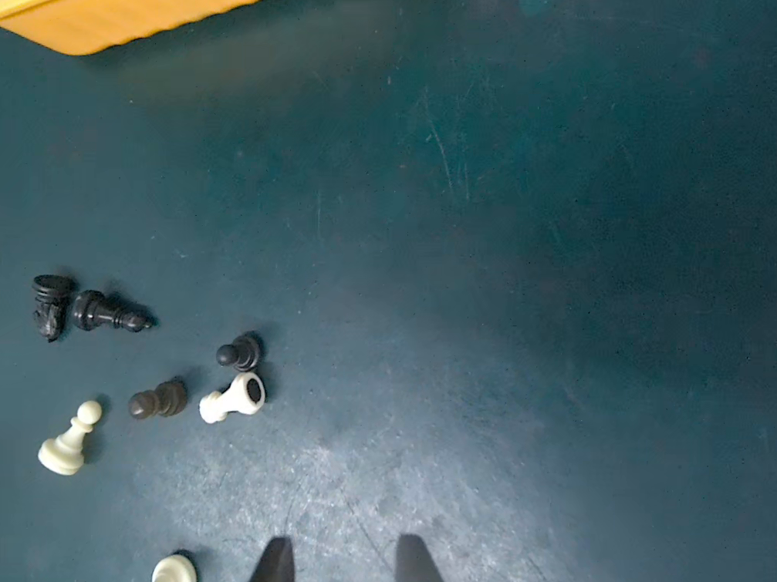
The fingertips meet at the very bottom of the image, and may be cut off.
* **depth at the toppled white pawn seen at (244, 398):** 9.2 inches
* **lateral gap from the gripper to the toppled white pawn seen at (244, 398):** 1.5 inches to the left
